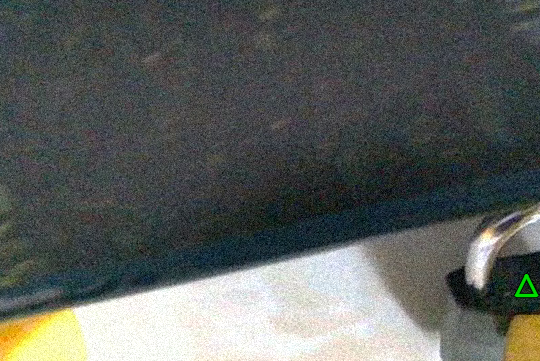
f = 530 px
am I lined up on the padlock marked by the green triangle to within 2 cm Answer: No.
